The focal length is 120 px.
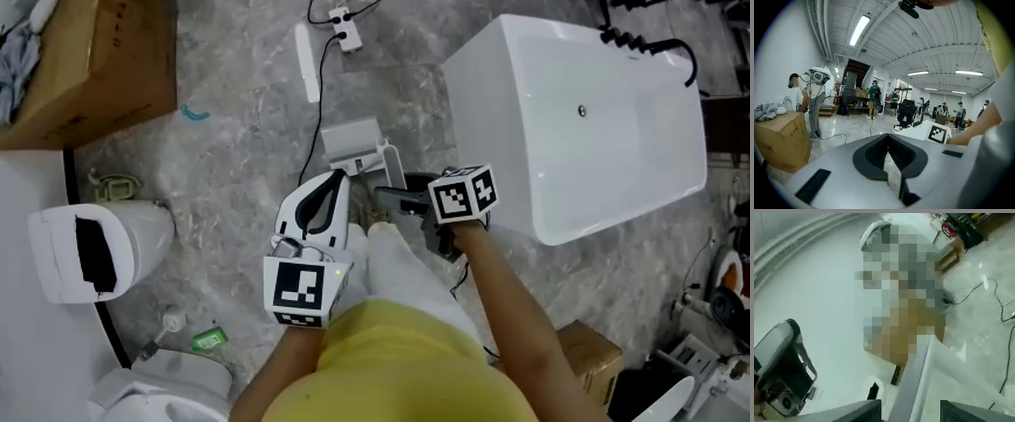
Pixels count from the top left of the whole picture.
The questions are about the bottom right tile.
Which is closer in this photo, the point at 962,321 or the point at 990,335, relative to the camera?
the point at 990,335

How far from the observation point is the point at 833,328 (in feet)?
5.39

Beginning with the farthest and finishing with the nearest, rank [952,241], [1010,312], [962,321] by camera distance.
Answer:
[952,241] → [962,321] → [1010,312]

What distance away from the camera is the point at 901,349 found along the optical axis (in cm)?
117.5

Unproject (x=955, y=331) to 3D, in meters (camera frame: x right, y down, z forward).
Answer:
(0.744, 0.134, 1.119)

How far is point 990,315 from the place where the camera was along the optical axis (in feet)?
2.67

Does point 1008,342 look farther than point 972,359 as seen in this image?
No

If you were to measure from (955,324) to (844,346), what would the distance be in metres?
1.44

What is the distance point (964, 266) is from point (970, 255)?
1.160ft

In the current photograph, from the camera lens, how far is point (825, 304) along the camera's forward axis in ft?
5.73

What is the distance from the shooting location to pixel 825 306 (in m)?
1.73

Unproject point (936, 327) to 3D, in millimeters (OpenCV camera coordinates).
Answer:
(581, 97, 1246)

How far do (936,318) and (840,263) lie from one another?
6.304 feet

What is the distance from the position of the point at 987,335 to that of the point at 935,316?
2.072 ft

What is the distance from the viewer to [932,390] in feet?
2.93

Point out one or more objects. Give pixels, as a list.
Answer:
- handle (907, 395)

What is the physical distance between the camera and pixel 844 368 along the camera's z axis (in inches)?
57.12

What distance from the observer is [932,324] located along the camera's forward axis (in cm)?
123.3
